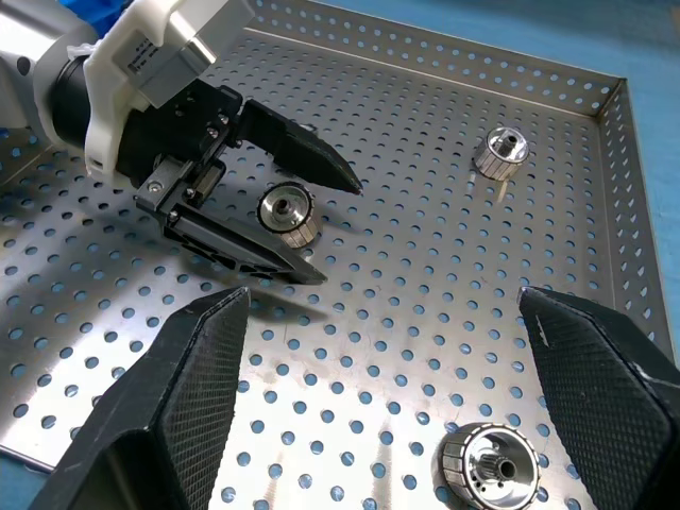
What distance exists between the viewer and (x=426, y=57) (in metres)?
0.382

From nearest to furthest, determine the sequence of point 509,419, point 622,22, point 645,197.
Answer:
point 509,419
point 645,197
point 622,22

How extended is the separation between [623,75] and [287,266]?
1.380 ft

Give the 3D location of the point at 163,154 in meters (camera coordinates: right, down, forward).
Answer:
(-0.081, -0.048, 0.192)

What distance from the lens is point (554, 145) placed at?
34.3 cm

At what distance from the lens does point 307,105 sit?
0.345 metres

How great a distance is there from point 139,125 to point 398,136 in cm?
20.4

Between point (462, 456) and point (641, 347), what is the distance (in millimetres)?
136

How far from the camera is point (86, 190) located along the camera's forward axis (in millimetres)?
268

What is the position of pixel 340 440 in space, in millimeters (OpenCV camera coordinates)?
(1, 86, 196)

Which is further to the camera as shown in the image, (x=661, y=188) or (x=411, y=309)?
(x=661, y=188)

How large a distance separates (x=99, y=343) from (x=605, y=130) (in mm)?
403

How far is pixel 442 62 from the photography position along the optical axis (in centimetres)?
38.0

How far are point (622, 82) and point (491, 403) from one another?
0.301m

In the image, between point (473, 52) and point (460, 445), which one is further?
point (473, 52)

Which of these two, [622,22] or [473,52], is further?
[622,22]

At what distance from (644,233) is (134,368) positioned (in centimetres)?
29.3

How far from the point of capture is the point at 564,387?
8.1cm

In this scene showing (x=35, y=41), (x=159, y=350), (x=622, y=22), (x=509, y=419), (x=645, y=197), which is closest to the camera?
(x=159, y=350)

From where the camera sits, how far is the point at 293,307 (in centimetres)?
23.4

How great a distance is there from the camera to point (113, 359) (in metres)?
0.207

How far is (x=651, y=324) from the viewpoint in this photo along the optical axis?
8.78 inches

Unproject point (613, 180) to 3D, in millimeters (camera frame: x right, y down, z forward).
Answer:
(204, -58, 305)
